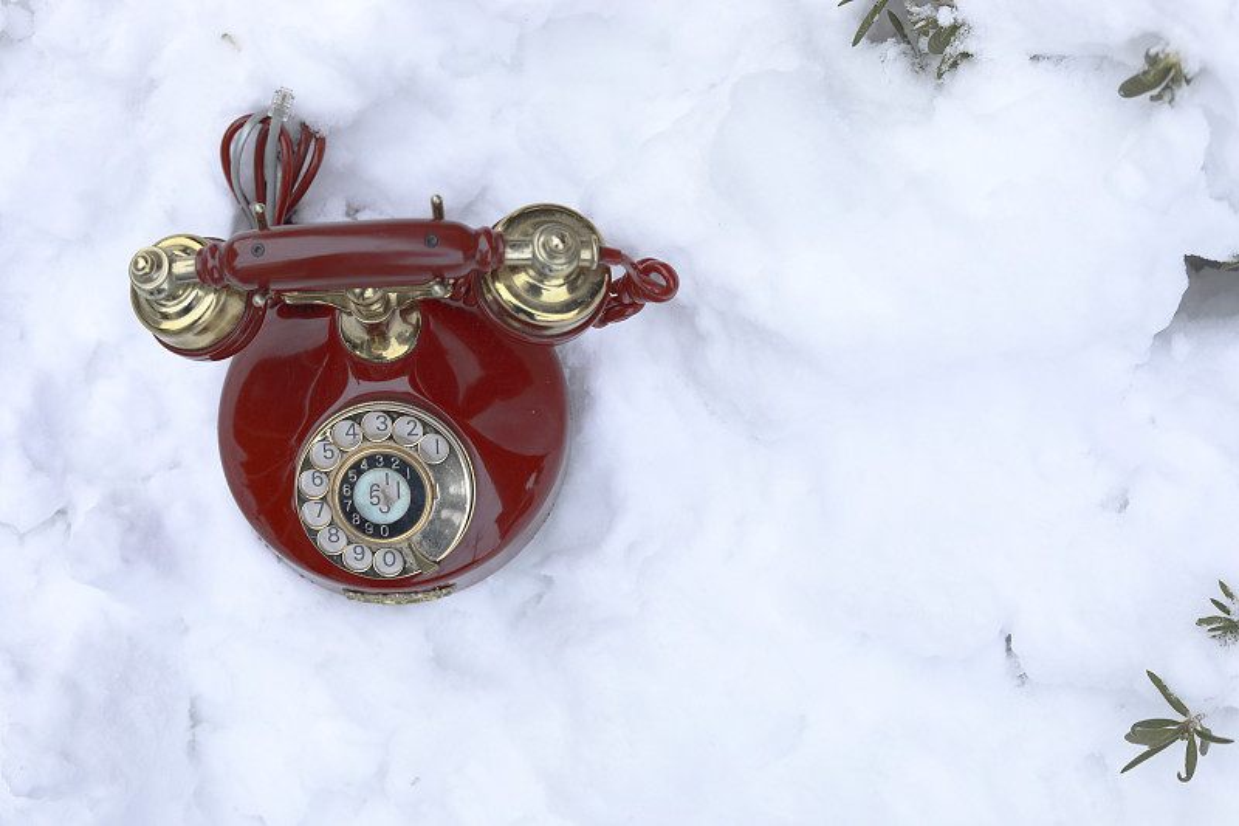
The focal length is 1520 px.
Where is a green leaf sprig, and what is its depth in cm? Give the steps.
Pixel: (1173, 733)
Edges: (1137, 721), (1233, 741)
Span in pixels = sqrt((1233 - 1137)**2 + (741 - 721)**2) = 98 px
Physical span ~ 4.5 cm
Depth = focal length * physical span / span in pixels = 1520 * 4.5 / 98 = 69.8 cm
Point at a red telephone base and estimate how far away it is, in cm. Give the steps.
Pixel: (428, 378)
Edges: (220, 416), (564, 447)
Span in pixels = sqrt((564 - 220)**2 + (447 - 416)**2) = 345 px
Physical span ~ 15.7 cm
Depth = focal length * physical span / span in pixels = 1520 * 15.7 / 345 = 69.2 cm
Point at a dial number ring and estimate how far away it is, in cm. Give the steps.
Pixel: (384, 490)
Edges: (301, 451), (466, 527)
Span in pixels = sqrt((466 - 301)**2 + (527 - 451)**2) = 182 px
Physical span ~ 8.2 cm
Depth = focal length * physical span / span in pixels = 1520 * 8.2 / 182 = 68.5 cm
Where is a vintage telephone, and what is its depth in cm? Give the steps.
Pixel: (384, 369)
Edges: (166, 239), (556, 490)
Span in pixels = sqrt((556 - 166)**2 + (490 - 239)**2) = 464 px
Physical span ~ 20.8 cm
Depth = focal length * physical span / span in pixels = 1520 * 20.8 / 464 = 68.1 cm
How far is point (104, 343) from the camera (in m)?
0.777
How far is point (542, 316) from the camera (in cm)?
62.1
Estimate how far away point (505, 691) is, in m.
0.790
